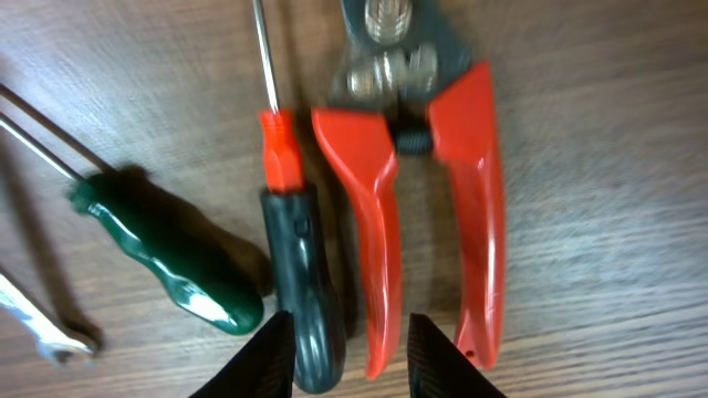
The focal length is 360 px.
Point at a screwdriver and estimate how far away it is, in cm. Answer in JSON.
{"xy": [289, 198], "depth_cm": 10.6}
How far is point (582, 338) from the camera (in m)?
0.137
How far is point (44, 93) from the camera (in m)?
0.114
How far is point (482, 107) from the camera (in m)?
0.094
